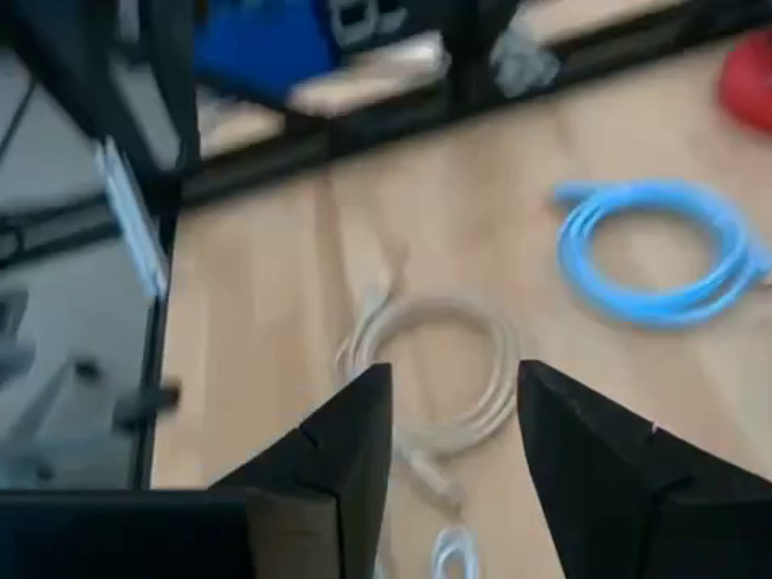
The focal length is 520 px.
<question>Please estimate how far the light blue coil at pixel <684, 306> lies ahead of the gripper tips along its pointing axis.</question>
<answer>About 0.247 meters.</answer>
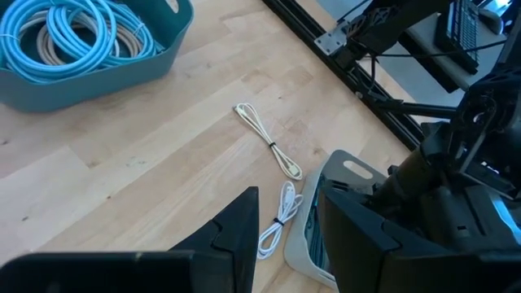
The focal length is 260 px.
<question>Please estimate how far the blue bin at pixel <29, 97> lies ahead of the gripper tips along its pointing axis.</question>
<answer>About 0.214 meters.</answer>
